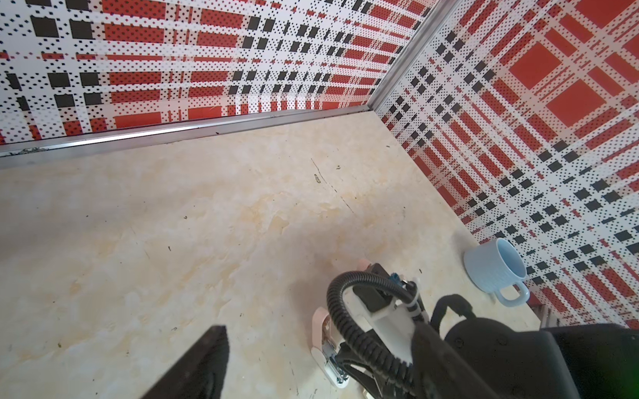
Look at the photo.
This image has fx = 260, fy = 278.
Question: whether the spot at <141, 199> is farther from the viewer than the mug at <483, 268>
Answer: no

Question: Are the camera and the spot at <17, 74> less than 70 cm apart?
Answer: yes

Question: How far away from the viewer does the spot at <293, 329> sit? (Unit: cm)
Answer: It's roughly 37.5 cm from the lens.

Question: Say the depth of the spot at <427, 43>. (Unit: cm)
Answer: Roughly 73.3 cm.

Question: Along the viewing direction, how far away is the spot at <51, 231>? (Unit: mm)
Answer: 302 mm, roughly.

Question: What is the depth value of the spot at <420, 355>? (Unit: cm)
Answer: Approximately 8.8 cm.

